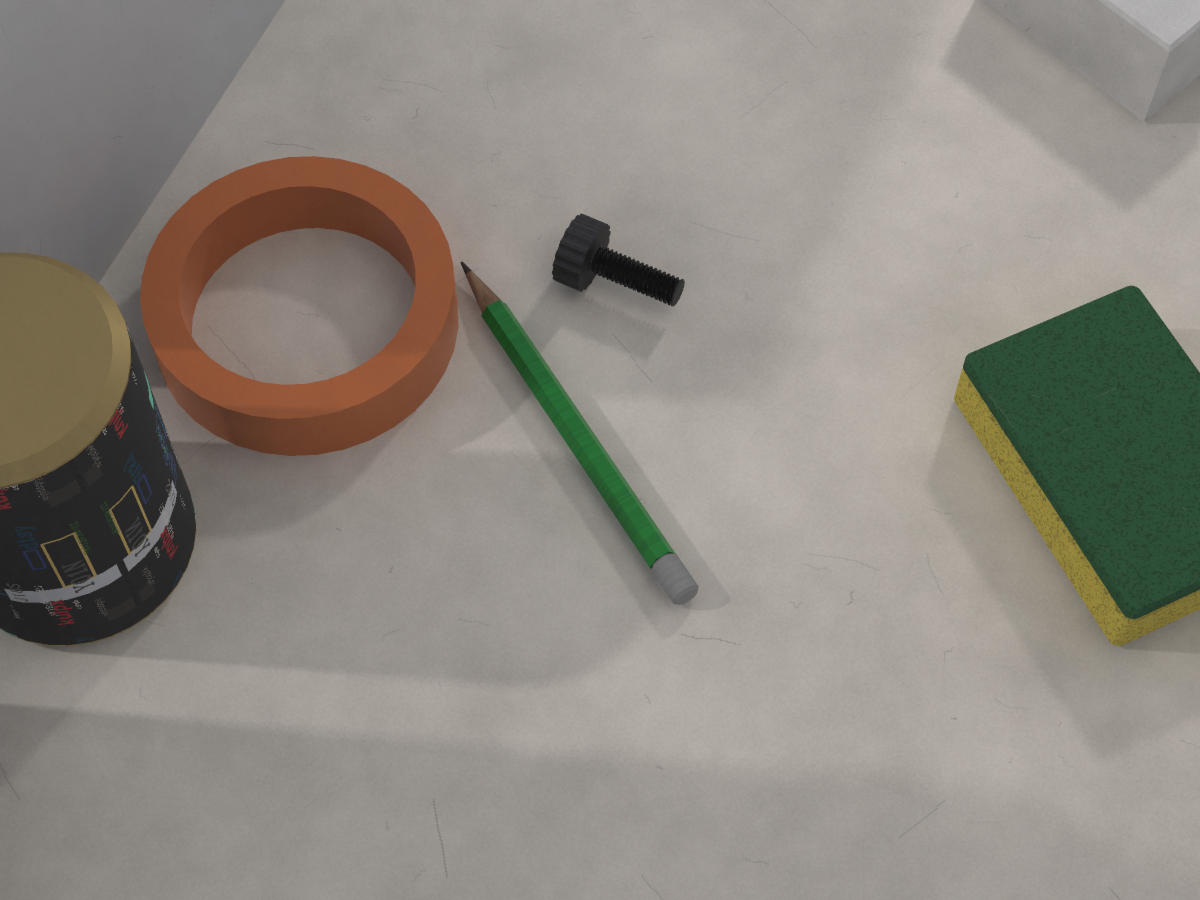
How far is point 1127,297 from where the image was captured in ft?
2.17

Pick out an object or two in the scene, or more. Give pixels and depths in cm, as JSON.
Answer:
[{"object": "sponge", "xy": [1100, 453], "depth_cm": 63.5}]

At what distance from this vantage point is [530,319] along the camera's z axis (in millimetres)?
690

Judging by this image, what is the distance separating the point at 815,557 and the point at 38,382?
0.793 ft

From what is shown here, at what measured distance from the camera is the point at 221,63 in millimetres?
725

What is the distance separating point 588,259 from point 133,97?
156mm

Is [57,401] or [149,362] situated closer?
[57,401]

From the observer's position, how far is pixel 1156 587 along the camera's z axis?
2.011 ft

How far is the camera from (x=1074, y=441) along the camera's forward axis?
0.64 metres

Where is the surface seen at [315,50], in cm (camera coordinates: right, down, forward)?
(-10.2, -14.3, 74.5)

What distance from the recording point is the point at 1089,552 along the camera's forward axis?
0.62m

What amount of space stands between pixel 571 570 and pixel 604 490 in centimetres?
2.7

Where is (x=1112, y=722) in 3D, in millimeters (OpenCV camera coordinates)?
(153, 81, 621)

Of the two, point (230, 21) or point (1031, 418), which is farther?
point (230, 21)

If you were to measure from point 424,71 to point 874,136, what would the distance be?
161 millimetres

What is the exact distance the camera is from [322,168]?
0.69 m

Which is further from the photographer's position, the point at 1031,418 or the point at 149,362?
the point at 149,362

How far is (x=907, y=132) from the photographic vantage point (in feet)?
2.38
